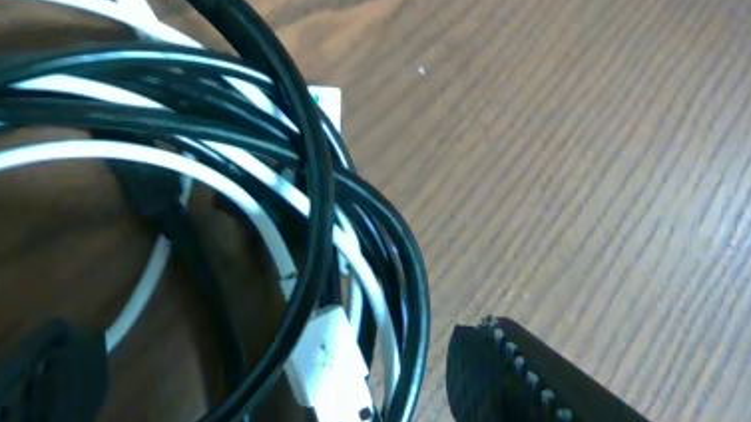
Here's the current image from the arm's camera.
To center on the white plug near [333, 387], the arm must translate right.
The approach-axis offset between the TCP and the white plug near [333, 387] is 1.0 cm.
